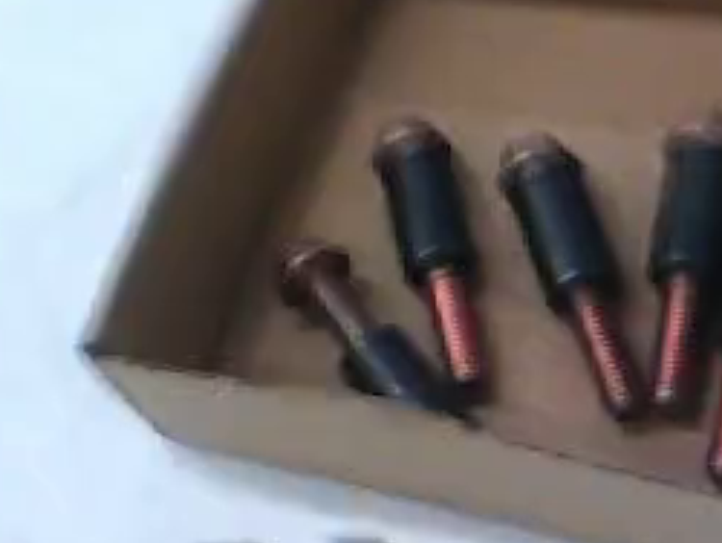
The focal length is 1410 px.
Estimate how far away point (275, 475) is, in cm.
33.4
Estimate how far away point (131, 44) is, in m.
0.42
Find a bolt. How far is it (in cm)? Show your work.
Pixel: (541, 177)
Opposite edges: (544, 293), (616, 263)
Size in the image = sqrt((616 - 544)**2 + (293 - 263)**2) = 78 px
True size ~ 1.8 cm
Distance = focal length * true size / size in the image = 1410 * 1.8 / 78 = 32.5 cm
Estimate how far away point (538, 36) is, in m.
0.38
